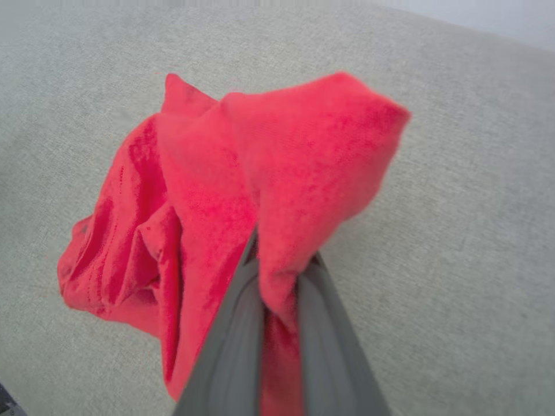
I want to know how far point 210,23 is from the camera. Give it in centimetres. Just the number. 31.2
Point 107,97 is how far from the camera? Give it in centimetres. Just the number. 27.5
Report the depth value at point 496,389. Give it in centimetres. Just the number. 15.1
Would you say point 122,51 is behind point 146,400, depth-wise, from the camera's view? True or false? True
